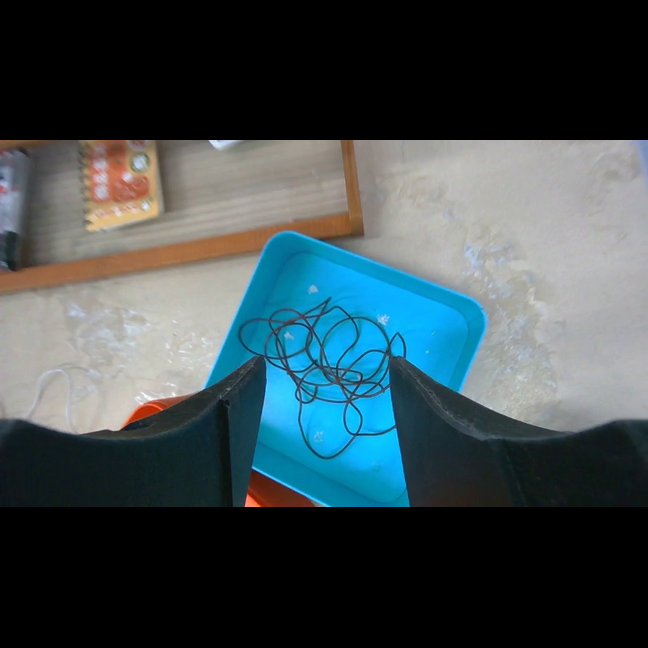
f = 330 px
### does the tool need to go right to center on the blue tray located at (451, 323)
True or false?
true

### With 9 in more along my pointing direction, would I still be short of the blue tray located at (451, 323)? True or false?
false

